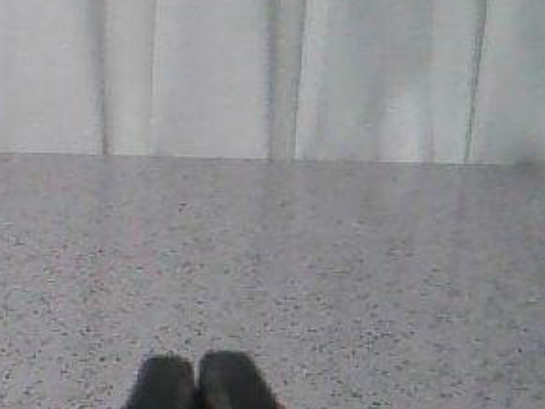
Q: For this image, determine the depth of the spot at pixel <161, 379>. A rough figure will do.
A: 4 in
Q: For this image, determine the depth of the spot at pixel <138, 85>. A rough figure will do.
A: 29 in
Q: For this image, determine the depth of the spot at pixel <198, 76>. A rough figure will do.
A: 29 in
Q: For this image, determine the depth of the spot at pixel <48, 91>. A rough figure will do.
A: 29 in
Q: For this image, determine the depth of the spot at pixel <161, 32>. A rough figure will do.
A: 28 in
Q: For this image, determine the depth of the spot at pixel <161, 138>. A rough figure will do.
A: 29 in
